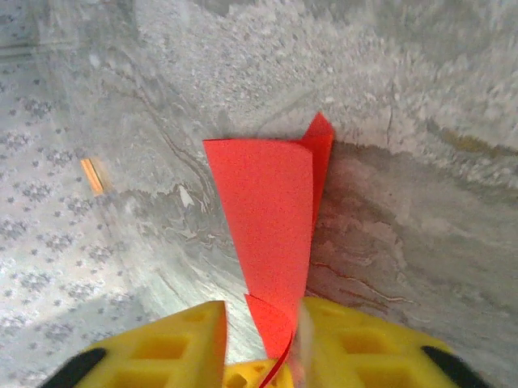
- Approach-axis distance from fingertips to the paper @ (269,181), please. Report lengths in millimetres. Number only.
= 57
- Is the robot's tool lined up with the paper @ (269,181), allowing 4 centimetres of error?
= Yes
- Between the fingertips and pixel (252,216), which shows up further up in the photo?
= Pixel (252,216)
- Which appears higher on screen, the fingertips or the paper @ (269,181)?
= The paper @ (269,181)
